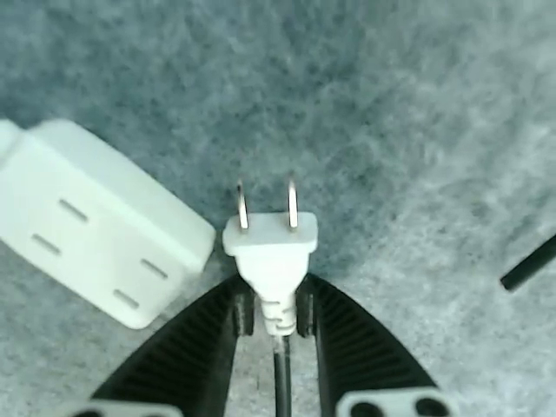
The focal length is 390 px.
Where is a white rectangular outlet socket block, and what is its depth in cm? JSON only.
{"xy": [85, 216], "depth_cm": 9.3}
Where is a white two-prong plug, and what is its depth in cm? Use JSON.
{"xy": [271, 245], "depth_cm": 9.8}
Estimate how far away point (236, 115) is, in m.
0.09
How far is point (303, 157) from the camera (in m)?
0.10
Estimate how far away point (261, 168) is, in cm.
9.9
